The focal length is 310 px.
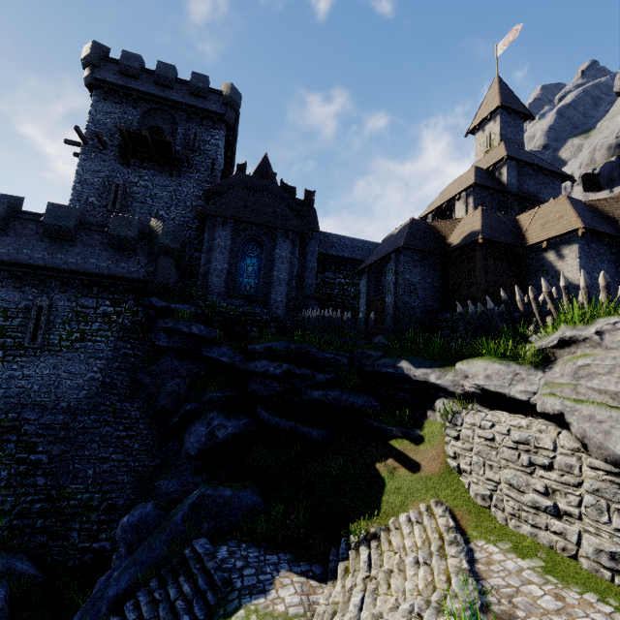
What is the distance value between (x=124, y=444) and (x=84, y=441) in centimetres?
186

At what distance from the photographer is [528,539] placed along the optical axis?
738cm

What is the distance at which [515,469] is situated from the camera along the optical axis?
7984 millimetres

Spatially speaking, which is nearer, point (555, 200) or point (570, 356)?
point (570, 356)

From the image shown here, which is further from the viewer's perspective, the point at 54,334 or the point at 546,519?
the point at 54,334

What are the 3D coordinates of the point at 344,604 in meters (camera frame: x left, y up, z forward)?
(-0.78, -6.64, 7.00)

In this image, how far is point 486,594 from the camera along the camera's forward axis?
5852 mm

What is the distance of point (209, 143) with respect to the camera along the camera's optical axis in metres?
25.8

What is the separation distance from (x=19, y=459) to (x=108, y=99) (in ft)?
82.7

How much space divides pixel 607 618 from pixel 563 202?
743 inches

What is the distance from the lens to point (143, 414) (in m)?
16.5

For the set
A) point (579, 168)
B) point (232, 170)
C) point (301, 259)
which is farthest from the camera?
point (579, 168)

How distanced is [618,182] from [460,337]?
241 ft

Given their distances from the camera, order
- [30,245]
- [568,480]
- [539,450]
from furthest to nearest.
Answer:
[30,245]
[539,450]
[568,480]

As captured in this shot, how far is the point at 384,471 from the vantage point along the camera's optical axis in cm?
1102

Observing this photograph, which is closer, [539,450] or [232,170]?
[539,450]

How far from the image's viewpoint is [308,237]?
20438 mm

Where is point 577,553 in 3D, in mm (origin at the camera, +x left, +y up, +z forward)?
(-5731, -5213, 6633)

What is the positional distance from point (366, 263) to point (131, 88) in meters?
22.8

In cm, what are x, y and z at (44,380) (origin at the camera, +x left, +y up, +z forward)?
(1360, -359, 1586)

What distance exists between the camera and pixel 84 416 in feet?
52.5

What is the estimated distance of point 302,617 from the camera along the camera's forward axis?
713 cm

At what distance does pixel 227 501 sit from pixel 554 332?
11.8 m
